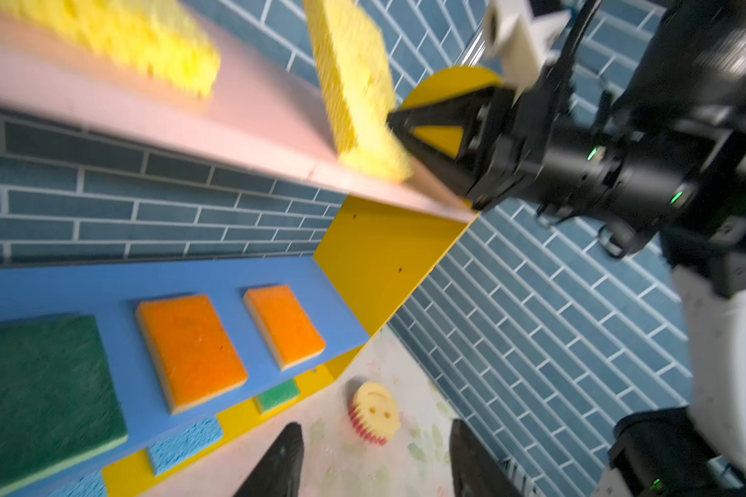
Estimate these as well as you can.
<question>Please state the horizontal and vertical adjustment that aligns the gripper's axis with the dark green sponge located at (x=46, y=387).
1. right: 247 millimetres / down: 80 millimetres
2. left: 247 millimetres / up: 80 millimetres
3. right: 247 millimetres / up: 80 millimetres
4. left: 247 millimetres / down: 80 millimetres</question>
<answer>4</answer>
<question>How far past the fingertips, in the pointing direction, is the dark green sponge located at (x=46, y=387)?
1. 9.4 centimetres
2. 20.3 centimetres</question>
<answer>1</answer>
